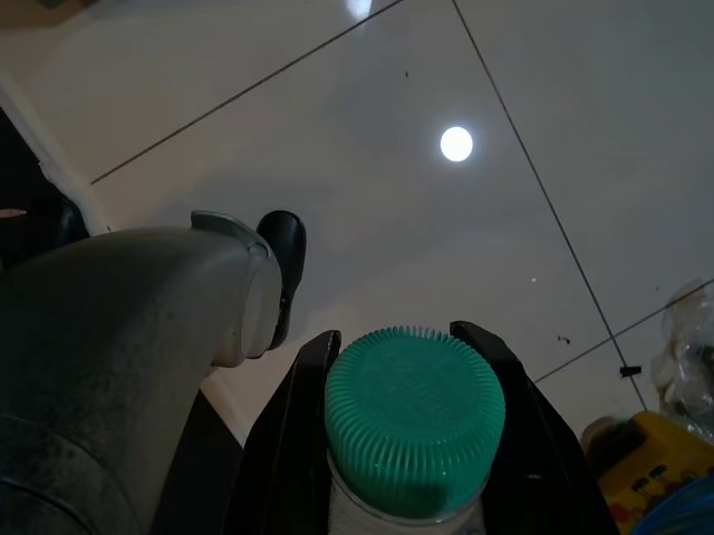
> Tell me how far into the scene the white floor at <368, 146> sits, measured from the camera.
Approx. 60.9 cm
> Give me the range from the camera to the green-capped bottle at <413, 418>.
Approx. 6.4 cm
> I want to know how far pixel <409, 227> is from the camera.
Approx. 62.9 cm
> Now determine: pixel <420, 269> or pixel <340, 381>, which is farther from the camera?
Pixel <420, 269>
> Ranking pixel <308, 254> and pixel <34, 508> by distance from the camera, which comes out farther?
Pixel <308, 254>
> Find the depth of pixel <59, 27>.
Approx. 56.5 cm
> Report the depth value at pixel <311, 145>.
Approx. 60.4 cm
